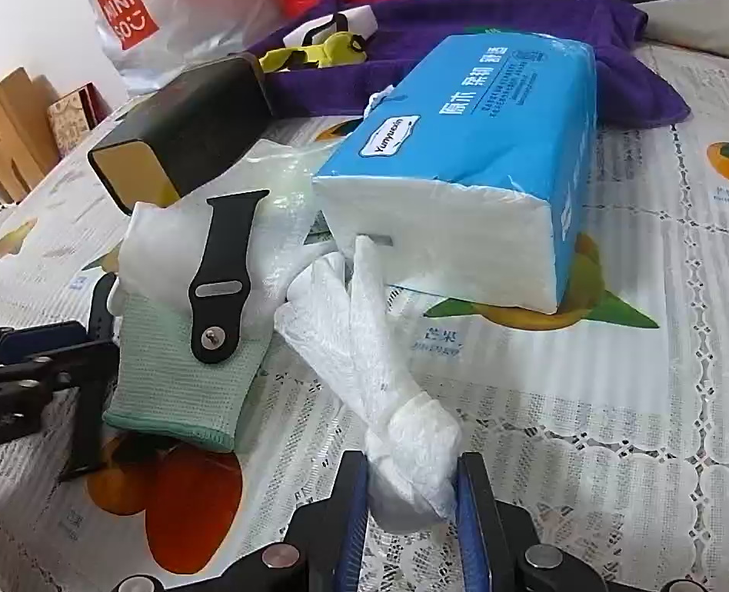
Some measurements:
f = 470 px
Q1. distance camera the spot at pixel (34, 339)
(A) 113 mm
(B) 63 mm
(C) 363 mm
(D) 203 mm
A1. (D) 203 mm

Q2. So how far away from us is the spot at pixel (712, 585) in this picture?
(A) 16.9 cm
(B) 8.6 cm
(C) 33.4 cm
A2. (B) 8.6 cm

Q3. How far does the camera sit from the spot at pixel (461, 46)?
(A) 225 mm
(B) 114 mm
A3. (A) 225 mm

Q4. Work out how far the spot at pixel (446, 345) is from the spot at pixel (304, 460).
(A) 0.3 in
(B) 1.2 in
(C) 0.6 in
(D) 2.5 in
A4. (D) 2.5 in

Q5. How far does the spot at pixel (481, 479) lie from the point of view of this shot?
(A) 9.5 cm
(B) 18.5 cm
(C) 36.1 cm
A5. (A) 9.5 cm

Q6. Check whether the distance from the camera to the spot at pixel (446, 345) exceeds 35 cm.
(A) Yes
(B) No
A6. (B) No

